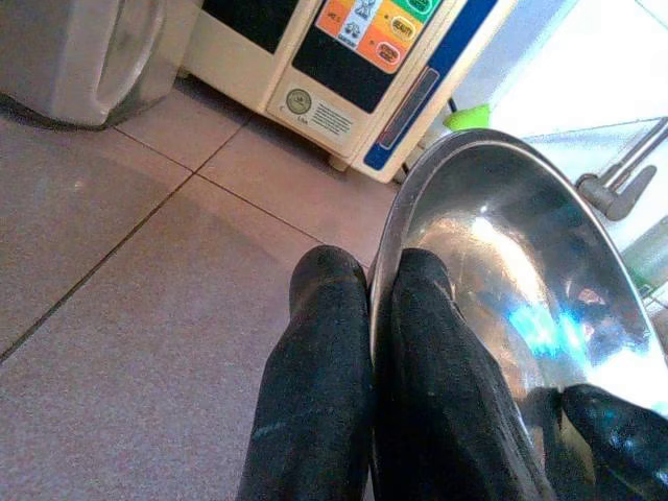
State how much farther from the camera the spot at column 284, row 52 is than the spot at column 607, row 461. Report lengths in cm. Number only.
15.3

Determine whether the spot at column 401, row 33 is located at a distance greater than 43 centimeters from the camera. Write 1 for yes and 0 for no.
0

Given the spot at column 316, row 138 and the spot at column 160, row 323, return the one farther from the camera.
spot at column 316, row 138

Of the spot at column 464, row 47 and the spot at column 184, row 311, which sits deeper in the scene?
spot at column 464, row 47

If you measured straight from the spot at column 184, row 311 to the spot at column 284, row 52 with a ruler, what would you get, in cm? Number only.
21.2

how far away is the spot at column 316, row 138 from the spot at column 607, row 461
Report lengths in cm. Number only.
27.1

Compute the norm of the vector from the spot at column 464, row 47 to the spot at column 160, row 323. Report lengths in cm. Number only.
27.5

